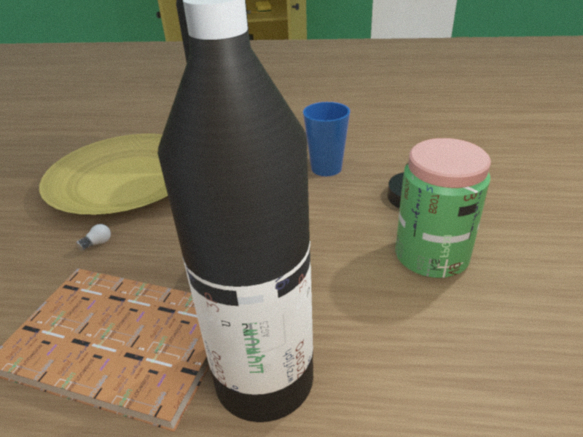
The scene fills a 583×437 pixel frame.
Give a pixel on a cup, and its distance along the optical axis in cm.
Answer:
[326,136], 63.3 cm

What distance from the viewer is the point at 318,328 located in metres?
0.46

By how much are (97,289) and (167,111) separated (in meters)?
0.49

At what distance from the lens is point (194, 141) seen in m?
0.24

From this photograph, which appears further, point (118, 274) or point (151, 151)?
point (151, 151)

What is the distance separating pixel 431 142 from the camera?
1.562 feet

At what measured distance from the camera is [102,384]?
1.302 ft

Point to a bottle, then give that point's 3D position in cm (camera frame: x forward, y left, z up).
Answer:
[241, 216], at (25.6, 2.7, 0.1)

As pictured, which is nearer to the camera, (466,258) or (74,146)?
(466,258)

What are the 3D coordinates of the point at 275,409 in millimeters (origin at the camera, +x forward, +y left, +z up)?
(371, 13, -153)

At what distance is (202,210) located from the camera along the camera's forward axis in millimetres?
256

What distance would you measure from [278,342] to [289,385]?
0.06 meters

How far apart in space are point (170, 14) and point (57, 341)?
1873 mm

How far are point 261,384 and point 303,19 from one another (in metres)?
2.11

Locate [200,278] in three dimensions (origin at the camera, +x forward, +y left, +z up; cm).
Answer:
(29.5, 5.7, -3.8)

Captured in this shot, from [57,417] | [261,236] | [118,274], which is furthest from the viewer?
[118,274]

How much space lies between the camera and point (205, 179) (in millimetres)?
242

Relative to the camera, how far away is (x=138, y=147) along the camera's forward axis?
29.74 inches

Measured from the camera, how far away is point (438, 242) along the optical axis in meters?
0.47
